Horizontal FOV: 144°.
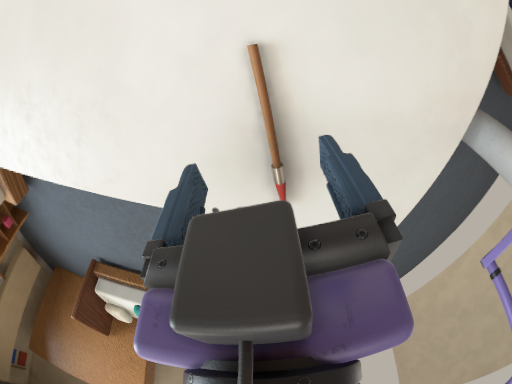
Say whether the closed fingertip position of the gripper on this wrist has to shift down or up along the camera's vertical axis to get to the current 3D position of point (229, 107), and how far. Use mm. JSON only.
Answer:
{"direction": "up", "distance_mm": 86}

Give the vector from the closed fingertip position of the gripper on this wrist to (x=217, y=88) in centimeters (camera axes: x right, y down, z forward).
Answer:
(-5.0, -10.6, 7.1)

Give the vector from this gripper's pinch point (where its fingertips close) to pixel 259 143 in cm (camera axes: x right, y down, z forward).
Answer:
(0.2, -4.6, 12.5)

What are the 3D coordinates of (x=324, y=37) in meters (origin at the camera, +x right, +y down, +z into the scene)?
(0.081, -0.183, 0.184)

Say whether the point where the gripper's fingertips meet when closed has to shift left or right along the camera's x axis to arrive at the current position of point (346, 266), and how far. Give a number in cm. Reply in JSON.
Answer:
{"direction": "right", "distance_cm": 2.7}

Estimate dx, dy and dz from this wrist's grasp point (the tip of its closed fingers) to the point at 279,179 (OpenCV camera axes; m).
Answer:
(0.033, 0.003, 0.146)

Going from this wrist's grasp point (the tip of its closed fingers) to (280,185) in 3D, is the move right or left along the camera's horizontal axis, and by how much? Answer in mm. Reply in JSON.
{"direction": "right", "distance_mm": 35}

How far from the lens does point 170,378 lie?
7.789 feet

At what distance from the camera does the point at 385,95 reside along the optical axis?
0.747 ft

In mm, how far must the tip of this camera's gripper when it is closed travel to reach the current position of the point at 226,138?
136

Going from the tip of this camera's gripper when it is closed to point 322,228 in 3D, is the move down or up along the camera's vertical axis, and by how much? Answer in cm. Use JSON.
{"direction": "down", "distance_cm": 3.5}

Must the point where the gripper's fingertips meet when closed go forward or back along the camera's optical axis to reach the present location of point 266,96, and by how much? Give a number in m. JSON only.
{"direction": "forward", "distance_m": 0.069}

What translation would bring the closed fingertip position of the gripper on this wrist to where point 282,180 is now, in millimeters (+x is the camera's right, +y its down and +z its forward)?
(37, 5, 148)

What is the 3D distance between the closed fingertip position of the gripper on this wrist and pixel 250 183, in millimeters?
172

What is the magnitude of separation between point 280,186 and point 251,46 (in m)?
0.20

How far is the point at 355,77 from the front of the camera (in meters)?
0.22

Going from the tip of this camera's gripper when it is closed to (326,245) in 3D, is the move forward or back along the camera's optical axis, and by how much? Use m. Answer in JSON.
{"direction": "back", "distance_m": 0.091}

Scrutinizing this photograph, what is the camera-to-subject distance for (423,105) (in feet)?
0.75
